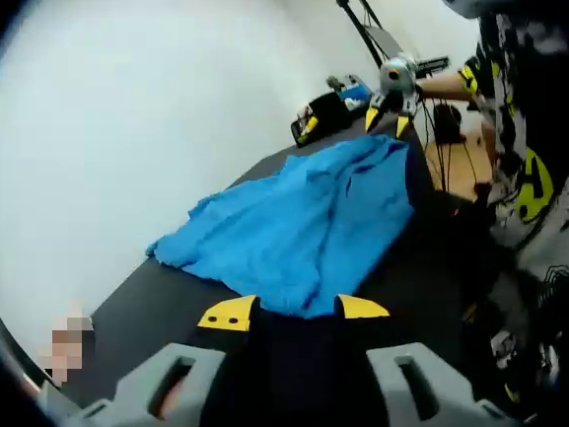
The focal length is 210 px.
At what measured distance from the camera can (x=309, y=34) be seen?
178.6 cm

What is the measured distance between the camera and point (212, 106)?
79.6 centimetres

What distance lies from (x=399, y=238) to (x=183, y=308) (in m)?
0.237

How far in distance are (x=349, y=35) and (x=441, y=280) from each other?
266.0 centimetres

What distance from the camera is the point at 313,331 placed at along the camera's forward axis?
118mm

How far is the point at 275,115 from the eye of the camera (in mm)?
1140

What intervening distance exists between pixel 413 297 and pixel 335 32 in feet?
8.884

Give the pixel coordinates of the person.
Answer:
[511, 106]

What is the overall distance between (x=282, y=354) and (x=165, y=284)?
267 millimetres

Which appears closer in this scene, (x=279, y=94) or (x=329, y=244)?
(x=329, y=244)

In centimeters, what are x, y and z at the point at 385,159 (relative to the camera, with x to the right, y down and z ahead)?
(14.3, -7.6, 26.5)

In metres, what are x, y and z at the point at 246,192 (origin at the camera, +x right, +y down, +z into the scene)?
(-0.091, -0.049, 0.487)

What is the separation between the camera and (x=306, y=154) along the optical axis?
0.582 m

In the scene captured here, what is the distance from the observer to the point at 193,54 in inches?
28.17

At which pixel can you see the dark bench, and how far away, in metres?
[151,310], 0.235 metres

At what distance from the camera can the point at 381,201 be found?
18.3cm

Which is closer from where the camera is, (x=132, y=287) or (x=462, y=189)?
(x=132, y=287)

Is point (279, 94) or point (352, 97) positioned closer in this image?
point (279, 94)

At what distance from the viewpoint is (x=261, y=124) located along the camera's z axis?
1.037 m
